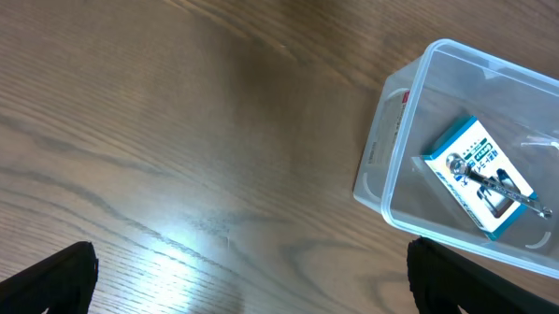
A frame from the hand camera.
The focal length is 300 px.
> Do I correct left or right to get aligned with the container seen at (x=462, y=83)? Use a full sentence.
To reach the container seen at (x=462, y=83), the hand has to go right.
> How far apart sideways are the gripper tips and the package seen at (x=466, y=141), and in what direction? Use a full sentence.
The lateral move that lines the hand up with the package seen at (x=466, y=141) is 24.0 centimeters to the right.
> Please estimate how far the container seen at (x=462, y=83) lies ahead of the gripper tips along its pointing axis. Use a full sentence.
The forward offset of the container seen at (x=462, y=83) from the gripper's fingertips along the gripper's pointing direction is 28.9 centimeters.
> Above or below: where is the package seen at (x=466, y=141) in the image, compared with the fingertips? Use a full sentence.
In the image, the package seen at (x=466, y=141) is above the fingertips.
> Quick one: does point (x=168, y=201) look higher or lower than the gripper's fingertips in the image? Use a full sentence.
In the image, point (x=168, y=201) appears higher than the gripper's fingertips.
